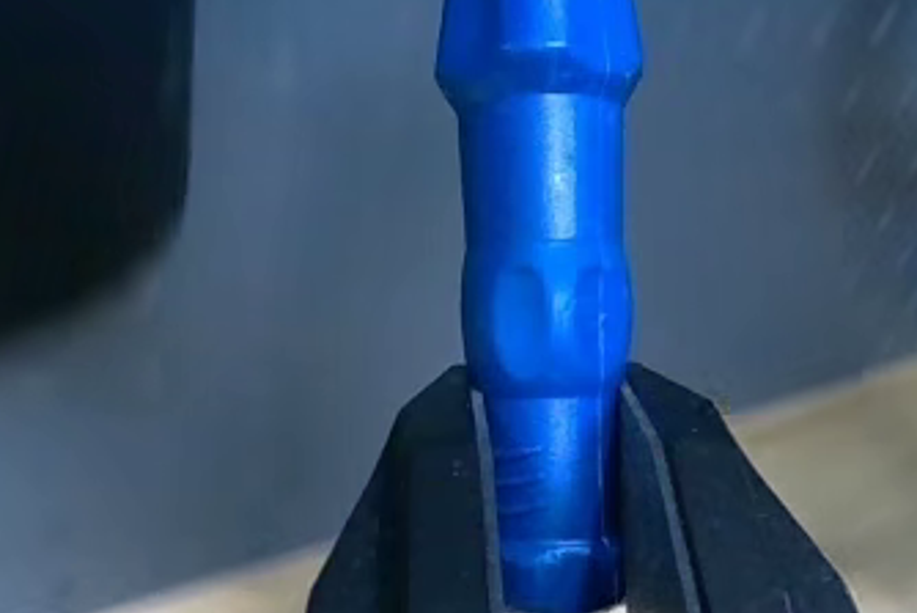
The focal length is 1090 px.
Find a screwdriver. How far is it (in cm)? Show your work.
Position in the image: (539, 42)
Opposite edges: (462, 305), (630, 305)
Apparent span = 630 - 462 = 168 px
Real span ~ 1.8 cm
Distance from the camera = focal length * real span / apparent span = 1090 * 1.8 / 168 = 11.7 cm
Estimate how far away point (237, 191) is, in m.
0.224
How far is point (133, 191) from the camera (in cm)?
20.5
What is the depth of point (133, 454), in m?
0.258
